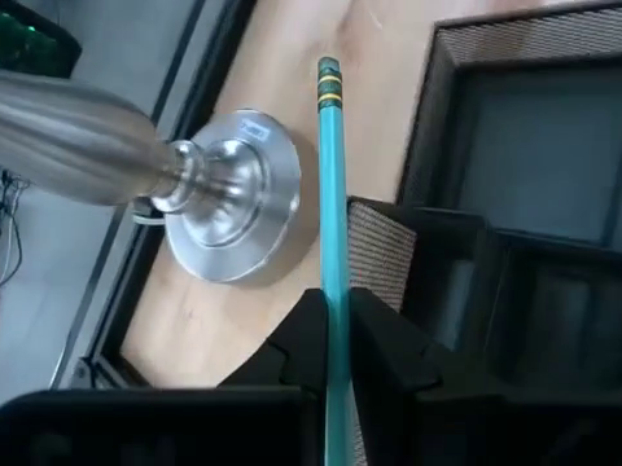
Q1. What's the depth of the teal pencil seen at [333, 221] in this frame?
A1. 10.3 cm

Q2. How far does the camera sit from the spot at [27, 262]?
A2. 219.5 cm

